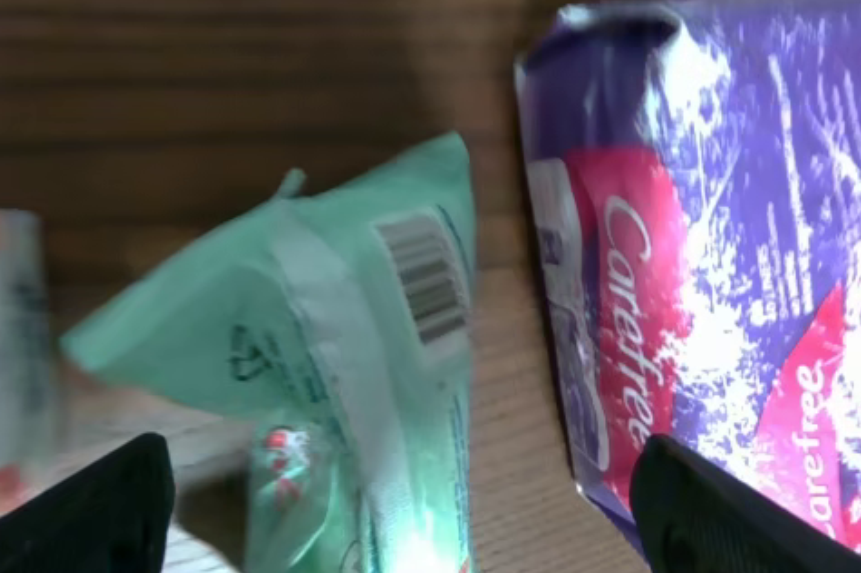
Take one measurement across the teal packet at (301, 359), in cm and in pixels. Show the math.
True size ≈ 6.8 cm
Edges: (79, 362), (470, 358)
Apparent size = √((470 - 79)² + (362 - 358)²) = 391 px
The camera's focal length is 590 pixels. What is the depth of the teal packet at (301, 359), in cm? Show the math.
Distance = focal length · true size / apparent size = 590 · 6.8 / 391 = 10.3 cm
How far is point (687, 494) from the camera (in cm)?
7.8
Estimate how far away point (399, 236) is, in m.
0.107
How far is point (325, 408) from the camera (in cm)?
9.8
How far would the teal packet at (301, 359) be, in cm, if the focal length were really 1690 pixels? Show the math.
Distance = focal length · true size / apparent size = 1690 · 6.8 / 391 = 29.4 cm
